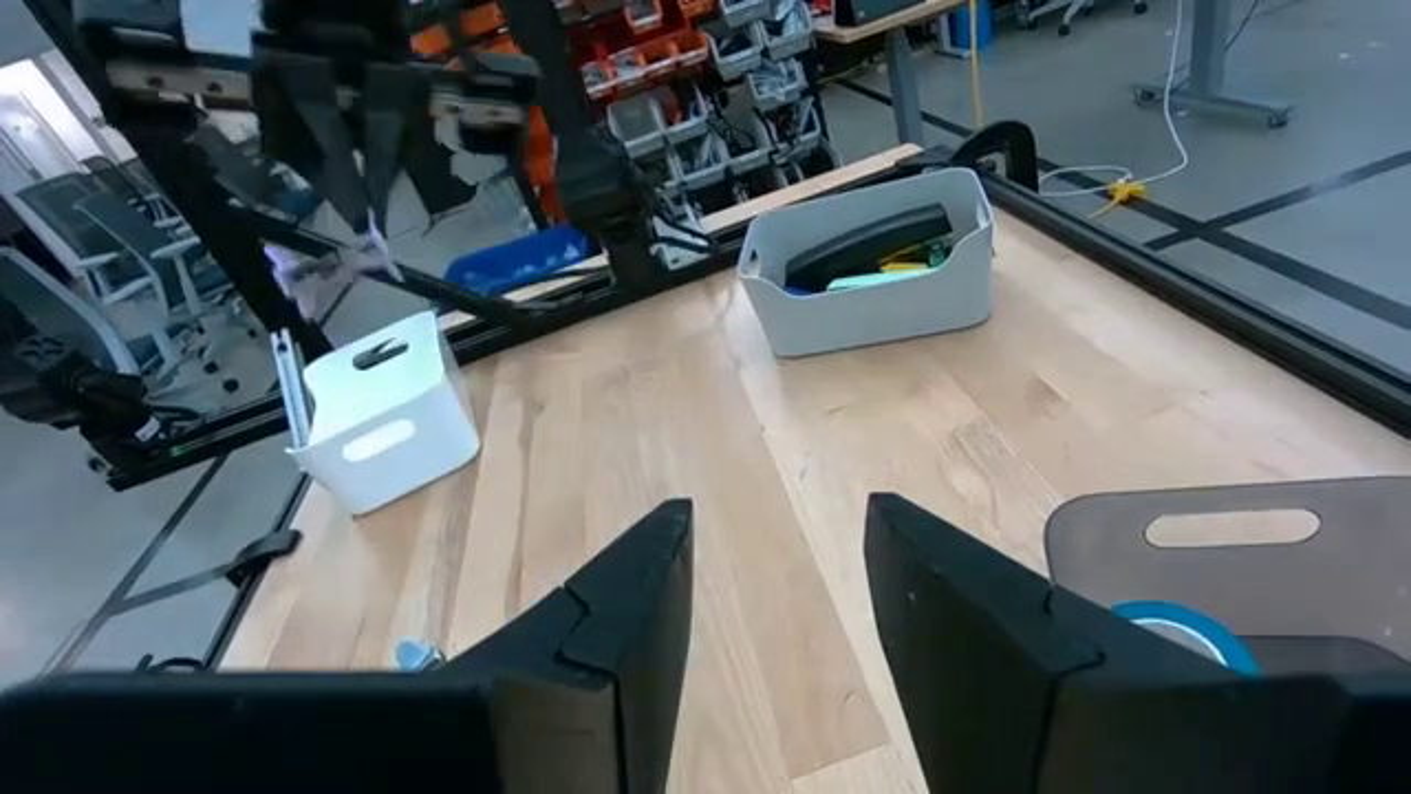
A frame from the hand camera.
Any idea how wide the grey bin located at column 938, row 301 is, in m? The width across the grey bin located at column 938, row 301 works out to 0.18 m.
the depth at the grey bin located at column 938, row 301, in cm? In camera coordinates, the grey bin located at column 938, row 301 has a depth of 54 cm.
